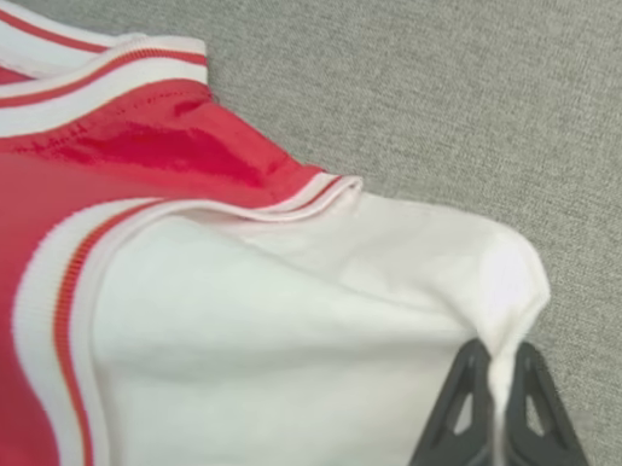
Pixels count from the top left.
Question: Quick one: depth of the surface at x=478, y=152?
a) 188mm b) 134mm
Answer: a)

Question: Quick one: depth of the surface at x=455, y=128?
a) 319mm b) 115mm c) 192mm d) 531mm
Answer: c)

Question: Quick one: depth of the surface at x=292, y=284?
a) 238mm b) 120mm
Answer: b)

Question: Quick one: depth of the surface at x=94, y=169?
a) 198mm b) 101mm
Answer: a)

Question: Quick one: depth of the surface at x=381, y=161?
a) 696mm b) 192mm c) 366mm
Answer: b)

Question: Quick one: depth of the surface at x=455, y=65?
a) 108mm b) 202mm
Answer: b)

